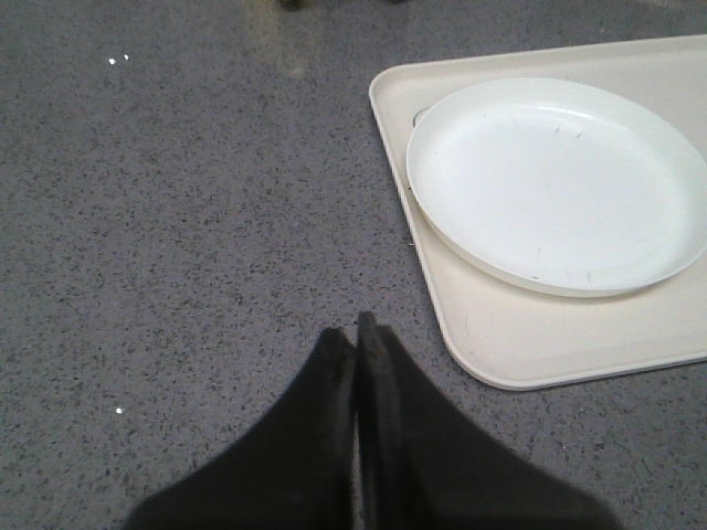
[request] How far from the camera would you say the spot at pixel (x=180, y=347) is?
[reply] 27.9 centimeters from the camera.
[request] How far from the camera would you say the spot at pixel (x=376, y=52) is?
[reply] 45.7 centimeters from the camera.
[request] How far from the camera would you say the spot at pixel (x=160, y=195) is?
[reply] 34.9 centimeters from the camera.
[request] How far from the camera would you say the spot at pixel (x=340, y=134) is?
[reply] 38.9 centimeters from the camera.
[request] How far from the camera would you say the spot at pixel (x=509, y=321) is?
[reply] 28.8 centimeters from the camera.
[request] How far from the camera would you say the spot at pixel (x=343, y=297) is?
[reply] 29.9 centimeters from the camera.
